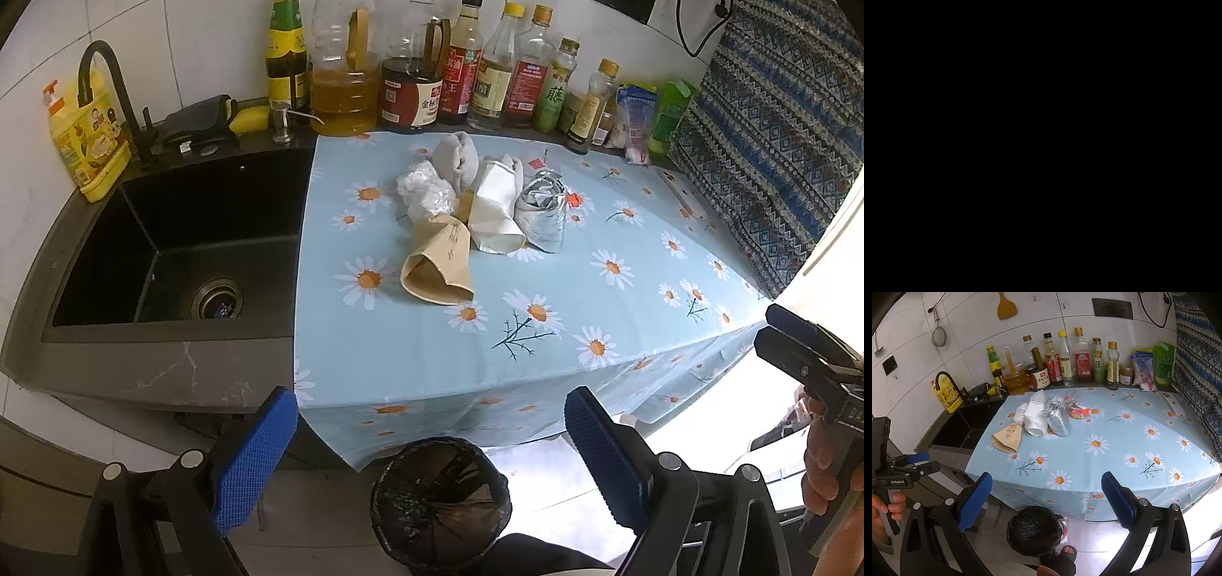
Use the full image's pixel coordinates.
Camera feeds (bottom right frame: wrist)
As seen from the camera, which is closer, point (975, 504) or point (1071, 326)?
point (975, 504)

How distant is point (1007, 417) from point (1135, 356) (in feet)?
1.97

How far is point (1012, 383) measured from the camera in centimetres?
57.6

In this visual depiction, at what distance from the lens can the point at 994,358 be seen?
53.5 centimetres

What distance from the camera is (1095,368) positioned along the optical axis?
0.49 metres

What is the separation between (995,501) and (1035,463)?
3.528 feet

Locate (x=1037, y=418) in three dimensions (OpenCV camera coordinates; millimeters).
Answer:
(-21, -49, 370)

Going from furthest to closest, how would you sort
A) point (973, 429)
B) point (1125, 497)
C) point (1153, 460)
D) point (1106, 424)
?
point (973, 429), point (1106, 424), point (1153, 460), point (1125, 497)

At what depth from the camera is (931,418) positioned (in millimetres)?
604

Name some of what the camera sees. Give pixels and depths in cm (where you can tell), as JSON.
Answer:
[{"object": "white phone", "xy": [1173, 404]}, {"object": "silver bag", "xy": [1058, 420], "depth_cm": 34.0}]

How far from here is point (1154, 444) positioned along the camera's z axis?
27.5cm

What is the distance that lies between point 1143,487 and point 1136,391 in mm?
410

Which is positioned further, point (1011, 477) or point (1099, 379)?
point (1099, 379)

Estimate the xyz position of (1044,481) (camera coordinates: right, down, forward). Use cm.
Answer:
(-0.1, 10.1, 29.4)

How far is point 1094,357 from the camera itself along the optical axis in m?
0.46

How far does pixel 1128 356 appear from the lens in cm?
44.0

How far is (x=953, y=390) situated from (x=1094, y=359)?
828mm

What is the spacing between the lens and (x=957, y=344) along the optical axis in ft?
1.71
